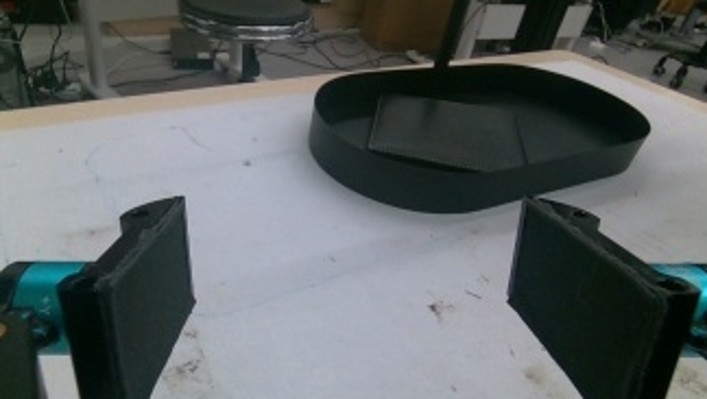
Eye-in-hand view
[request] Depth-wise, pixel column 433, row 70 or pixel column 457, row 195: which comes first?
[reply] pixel column 457, row 195
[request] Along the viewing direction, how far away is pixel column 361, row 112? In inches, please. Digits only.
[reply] 15.7
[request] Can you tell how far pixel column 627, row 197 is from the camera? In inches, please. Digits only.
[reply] 14.4
